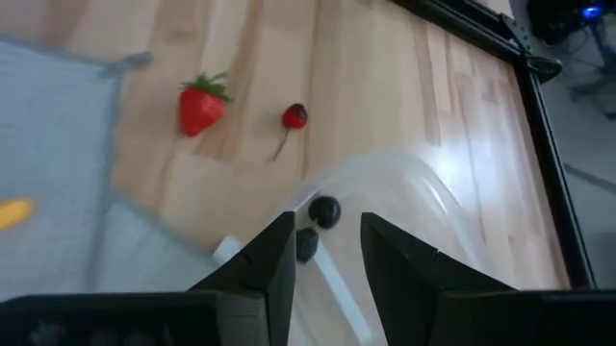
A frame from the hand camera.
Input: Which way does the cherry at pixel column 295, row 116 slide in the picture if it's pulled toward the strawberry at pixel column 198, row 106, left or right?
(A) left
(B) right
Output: (A)
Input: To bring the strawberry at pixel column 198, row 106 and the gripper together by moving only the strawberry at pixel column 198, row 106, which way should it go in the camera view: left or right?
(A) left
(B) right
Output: (B)
